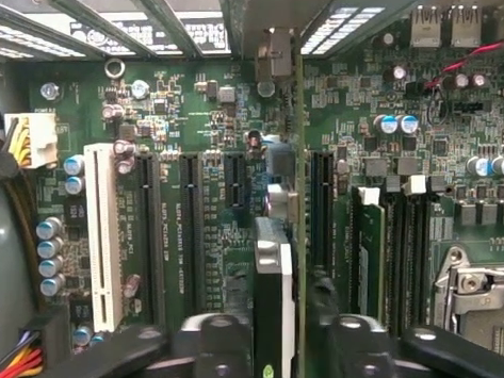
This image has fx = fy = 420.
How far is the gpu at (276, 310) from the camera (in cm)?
13.7
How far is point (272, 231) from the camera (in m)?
0.151
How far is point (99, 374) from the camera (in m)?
0.081
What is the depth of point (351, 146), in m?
0.200
